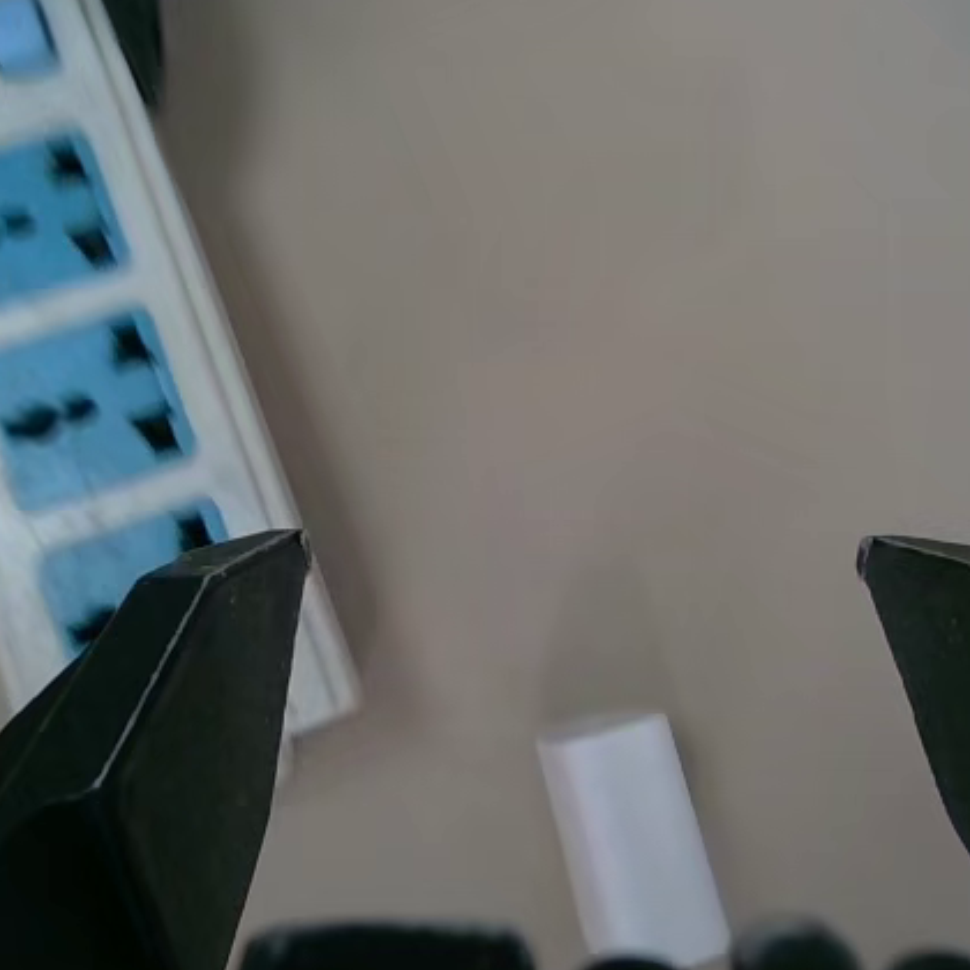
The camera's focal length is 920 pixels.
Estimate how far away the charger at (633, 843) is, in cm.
18.3
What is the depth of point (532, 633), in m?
0.21
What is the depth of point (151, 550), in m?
0.17
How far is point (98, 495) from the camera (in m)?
0.17
